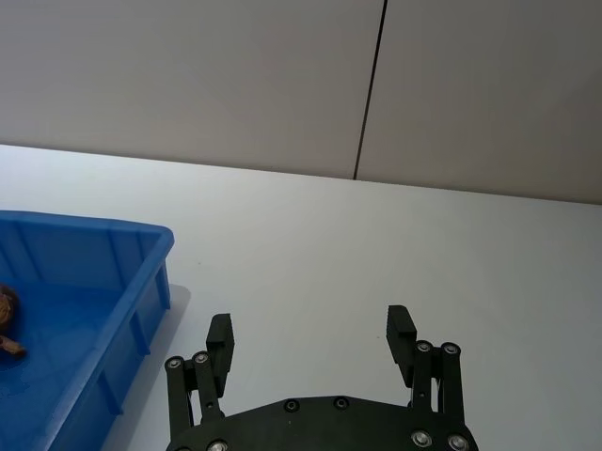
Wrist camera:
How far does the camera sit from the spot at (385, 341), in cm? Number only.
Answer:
31.1
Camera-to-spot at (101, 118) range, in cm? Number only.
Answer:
53.0
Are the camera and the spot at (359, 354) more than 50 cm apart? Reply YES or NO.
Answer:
NO
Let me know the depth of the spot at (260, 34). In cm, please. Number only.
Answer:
45.6
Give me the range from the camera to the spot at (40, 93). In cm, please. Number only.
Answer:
51.2
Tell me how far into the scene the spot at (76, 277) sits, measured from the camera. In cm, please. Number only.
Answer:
32.2
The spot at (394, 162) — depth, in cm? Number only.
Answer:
54.2
